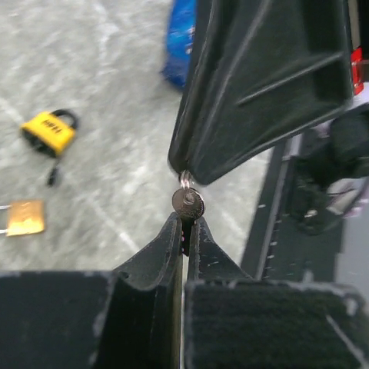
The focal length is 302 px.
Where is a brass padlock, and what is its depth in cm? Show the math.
Pixel: (25, 217)
Edge pixels: (10, 204), (13, 235)
Size in pixels = sqrt((13 - 10)**2 + (235 - 204)**2) = 31 px
Physical size ~ 3.3 cm
Distance from the camera = focal length * physical size / size in pixels = 302 * 3.3 / 31 = 32.1 cm
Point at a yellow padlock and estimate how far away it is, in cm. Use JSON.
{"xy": [48, 130], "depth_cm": 34.2}
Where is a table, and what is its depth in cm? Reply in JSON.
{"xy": [112, 77], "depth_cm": 44.2}
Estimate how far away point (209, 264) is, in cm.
8.7
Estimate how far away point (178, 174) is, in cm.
13.1
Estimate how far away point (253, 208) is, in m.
0.447
